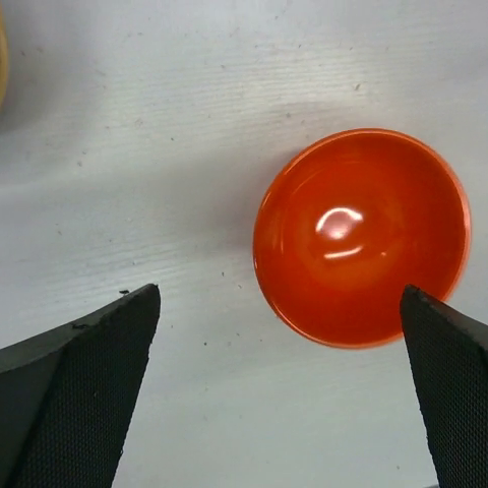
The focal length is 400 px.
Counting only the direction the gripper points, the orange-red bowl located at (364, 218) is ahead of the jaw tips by 8.4 centimeters.
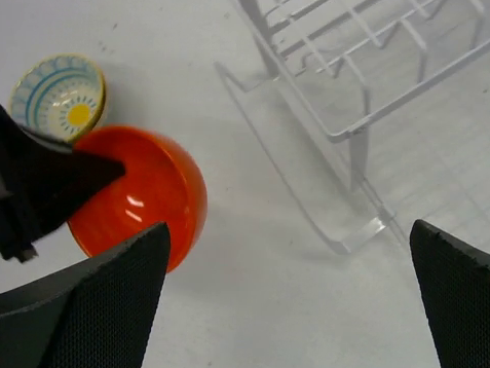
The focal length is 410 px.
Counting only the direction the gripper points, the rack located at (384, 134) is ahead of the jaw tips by 26.3 centimeters.
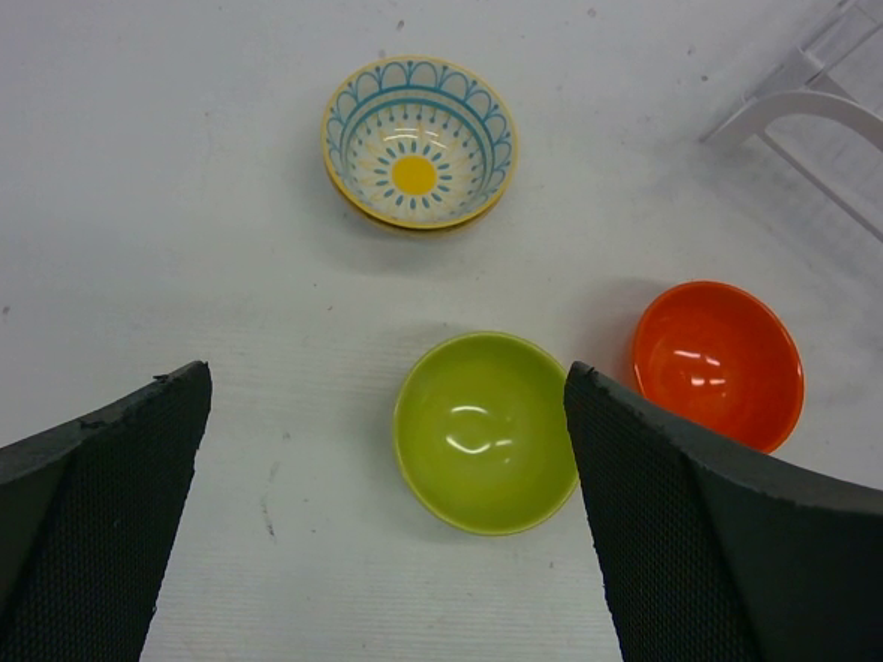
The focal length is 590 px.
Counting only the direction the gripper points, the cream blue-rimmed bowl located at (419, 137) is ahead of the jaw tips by 27.8 centimeters.
